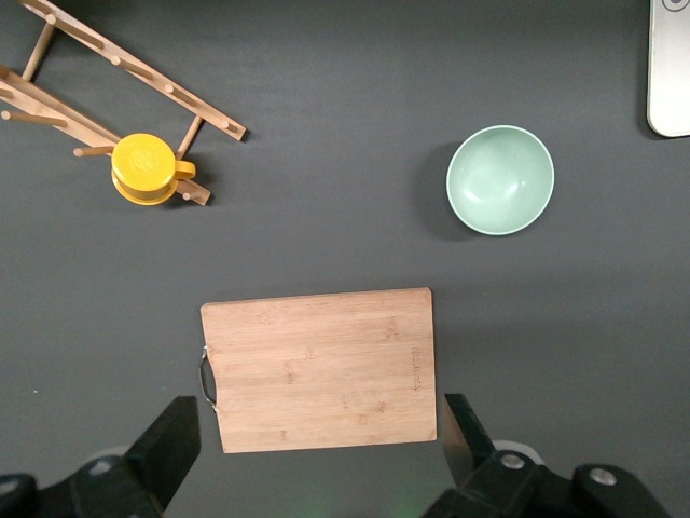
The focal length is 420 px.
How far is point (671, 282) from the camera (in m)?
0.598
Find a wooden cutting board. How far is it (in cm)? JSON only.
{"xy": [321, 371], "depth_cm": 61.6}
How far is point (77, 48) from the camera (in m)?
0.545
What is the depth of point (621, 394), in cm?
63.3
